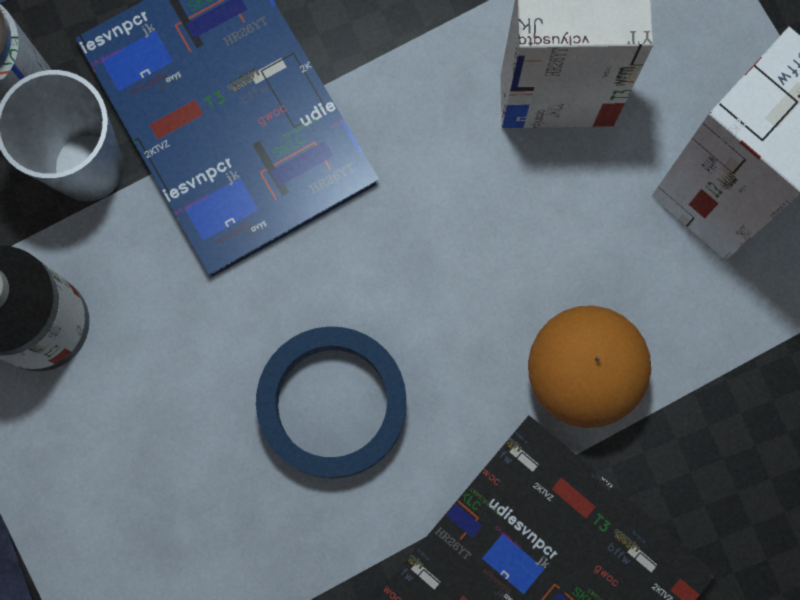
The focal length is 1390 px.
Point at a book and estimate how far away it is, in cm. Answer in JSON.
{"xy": [227, 121], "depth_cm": 98.9}
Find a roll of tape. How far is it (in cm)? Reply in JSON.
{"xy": [304, 350], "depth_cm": 94.9}
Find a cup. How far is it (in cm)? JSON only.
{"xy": [61, 135], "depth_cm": 98.2}
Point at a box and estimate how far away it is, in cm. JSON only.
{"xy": [572, 61], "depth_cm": 86.1}
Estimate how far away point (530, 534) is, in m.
0.936
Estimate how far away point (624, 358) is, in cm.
89.7
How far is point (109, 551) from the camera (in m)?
0.950
